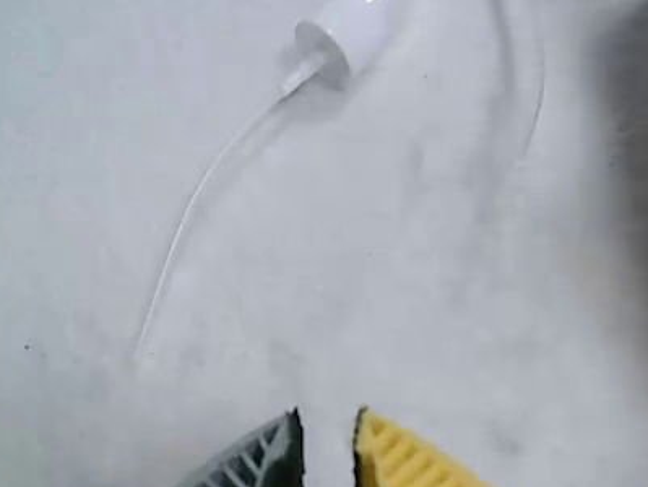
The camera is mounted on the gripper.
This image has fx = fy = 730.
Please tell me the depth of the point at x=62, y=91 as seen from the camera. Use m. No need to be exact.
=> 0.27 m.
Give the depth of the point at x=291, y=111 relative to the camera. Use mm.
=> 242 mm.
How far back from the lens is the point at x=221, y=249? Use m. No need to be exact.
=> 0.22 m.
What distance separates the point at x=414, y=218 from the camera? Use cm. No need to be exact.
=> 21 cm.
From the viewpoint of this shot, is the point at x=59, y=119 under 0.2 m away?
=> No.
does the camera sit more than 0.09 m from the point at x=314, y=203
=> Yes.
